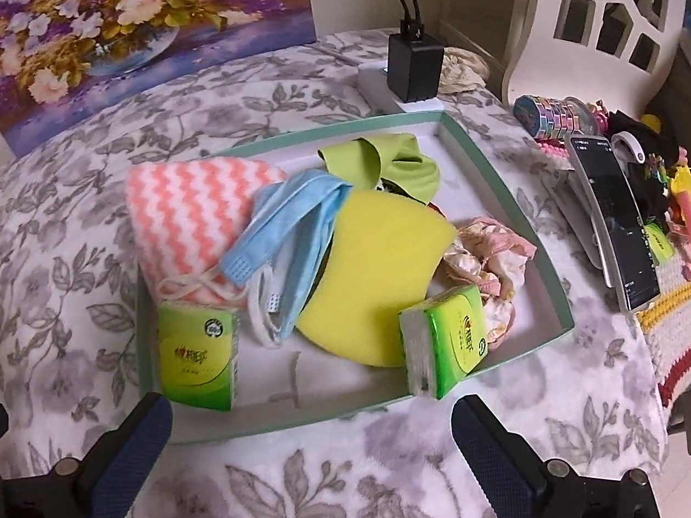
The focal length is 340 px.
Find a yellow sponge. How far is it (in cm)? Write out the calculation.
Location: (389, 245)
Opposite edges: (343, 357), (407, 198)
Size in the image = √((407 - 343)² + (357 - 198)²) = 171 px
Real size ≈ 9.8 cm
Depth = focal length · real size / size in the image = 340 · 9.8 / 171 = 19.5 cm
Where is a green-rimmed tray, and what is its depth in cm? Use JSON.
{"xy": [295, 384], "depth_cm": 21.1}
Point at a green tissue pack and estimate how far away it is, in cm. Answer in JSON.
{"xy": [444, 332], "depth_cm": 15.2}
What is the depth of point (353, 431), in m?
0.195
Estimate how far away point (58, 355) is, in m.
0.242
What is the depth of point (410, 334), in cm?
15.9
